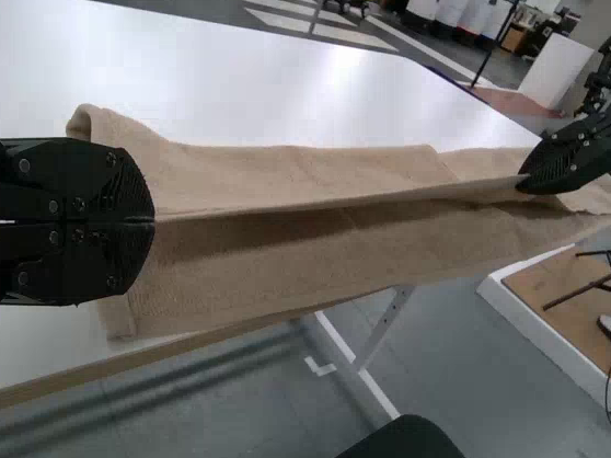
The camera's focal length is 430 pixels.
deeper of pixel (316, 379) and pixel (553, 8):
pixel (553, 8)
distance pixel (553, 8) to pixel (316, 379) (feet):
31.2
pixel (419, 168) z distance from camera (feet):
1.6
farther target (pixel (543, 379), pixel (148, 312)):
pixel (543, 379)
